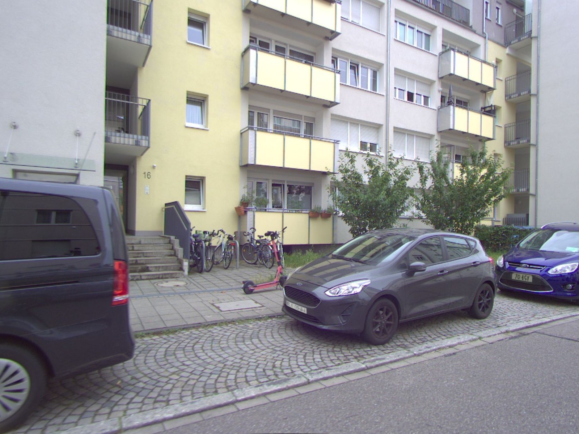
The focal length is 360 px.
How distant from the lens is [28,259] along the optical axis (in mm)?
2675

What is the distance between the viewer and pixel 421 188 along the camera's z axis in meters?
15.4

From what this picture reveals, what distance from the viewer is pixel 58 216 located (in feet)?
9.27

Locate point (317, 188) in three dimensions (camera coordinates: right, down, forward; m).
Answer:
(1.20, -1.16, 15.04)

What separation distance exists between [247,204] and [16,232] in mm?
9713

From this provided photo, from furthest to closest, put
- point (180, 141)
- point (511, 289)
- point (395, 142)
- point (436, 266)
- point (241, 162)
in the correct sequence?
point (395, 142) > point (241, 162) > point (180, 141) > point (511, 289) > point (436, 266)

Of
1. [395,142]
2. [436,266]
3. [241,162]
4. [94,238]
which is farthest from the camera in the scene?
[395,142]

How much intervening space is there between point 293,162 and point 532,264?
27.2 feet

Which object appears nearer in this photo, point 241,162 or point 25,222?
point 25,222

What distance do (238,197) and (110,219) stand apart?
32.8ft

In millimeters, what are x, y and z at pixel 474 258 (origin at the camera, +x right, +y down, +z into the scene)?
(3196, 694, 6137)

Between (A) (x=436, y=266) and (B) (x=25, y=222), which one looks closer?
(B) (x=25, y=222)

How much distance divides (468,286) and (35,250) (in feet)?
19.2

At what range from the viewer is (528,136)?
2050 centimetres

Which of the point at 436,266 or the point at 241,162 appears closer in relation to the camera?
the point at 436,266

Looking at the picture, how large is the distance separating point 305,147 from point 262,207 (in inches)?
112

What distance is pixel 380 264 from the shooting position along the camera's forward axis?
16.0 feet

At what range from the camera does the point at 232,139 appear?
13044 mm

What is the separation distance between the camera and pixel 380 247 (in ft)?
22.1

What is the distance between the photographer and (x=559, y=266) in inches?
286

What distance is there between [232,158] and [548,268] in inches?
388

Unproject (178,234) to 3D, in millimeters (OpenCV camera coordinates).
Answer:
(-3003, 447, 9613)

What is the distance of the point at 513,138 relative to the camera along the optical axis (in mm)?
21345
